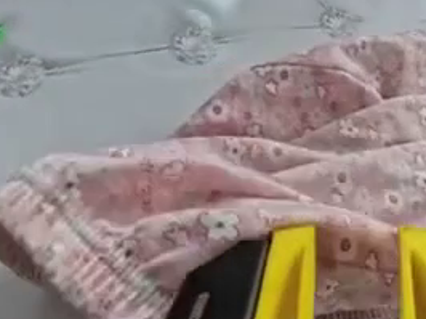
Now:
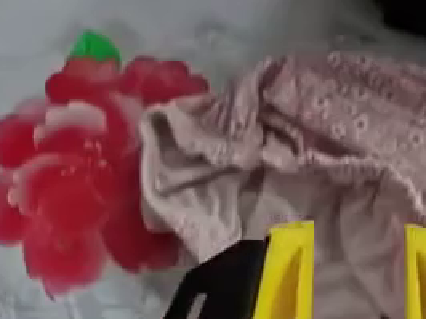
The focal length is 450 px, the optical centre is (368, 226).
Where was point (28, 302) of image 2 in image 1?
out of view
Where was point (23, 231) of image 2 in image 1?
out of view
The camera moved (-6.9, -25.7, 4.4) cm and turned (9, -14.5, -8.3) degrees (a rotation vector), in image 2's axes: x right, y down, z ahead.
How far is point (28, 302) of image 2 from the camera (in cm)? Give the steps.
Match in image 1: out of view, so can't triangulate
Depth by eye: about 27.4 cm
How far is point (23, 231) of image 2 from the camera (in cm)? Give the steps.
Match in image 1: out of view, so can't triangulate
Depth by eye: about 29.2 cm
